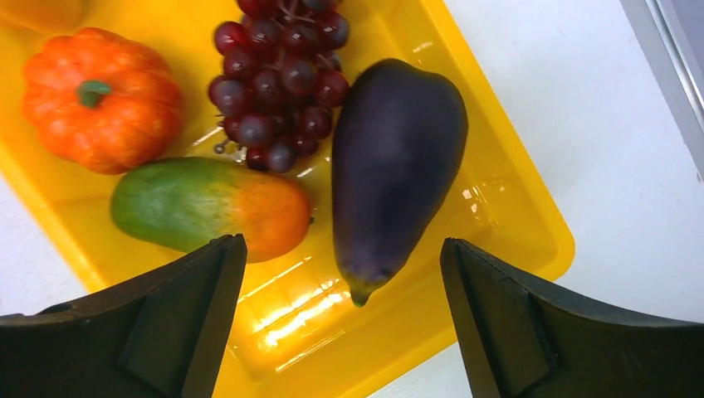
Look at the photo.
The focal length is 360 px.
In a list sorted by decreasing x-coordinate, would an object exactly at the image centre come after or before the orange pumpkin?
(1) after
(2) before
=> 2
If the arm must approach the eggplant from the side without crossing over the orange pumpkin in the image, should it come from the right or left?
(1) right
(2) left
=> 1
